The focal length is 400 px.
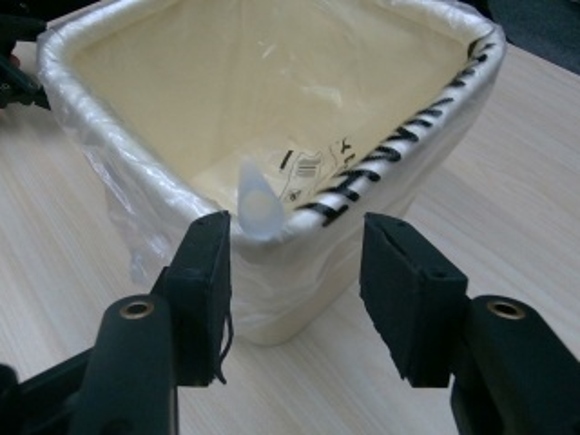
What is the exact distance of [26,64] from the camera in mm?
390

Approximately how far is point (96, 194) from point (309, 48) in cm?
19.6

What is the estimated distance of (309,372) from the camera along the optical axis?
237 mm

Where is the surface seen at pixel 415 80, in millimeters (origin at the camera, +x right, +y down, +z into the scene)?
(67, -73, 216)

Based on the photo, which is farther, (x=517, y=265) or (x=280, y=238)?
(x=517, y=265)

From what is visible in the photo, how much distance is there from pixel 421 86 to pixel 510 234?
0.145m

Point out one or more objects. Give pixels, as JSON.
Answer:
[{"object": "clear plastic bag", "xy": [142, 225]}]

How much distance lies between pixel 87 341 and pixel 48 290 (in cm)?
5.1

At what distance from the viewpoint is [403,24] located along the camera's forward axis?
0.668ft

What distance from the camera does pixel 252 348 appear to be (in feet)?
0.795

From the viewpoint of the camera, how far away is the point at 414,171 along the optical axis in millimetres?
149

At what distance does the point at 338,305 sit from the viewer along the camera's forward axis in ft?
0.853

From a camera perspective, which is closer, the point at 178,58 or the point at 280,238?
the point at 280,238

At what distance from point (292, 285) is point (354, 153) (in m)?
0.149

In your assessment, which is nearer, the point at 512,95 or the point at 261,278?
the point at 261,278

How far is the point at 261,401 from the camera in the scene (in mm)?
226

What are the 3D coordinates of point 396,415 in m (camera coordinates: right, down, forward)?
(0.059, 0.112, 0.226)

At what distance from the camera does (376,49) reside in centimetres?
22.5
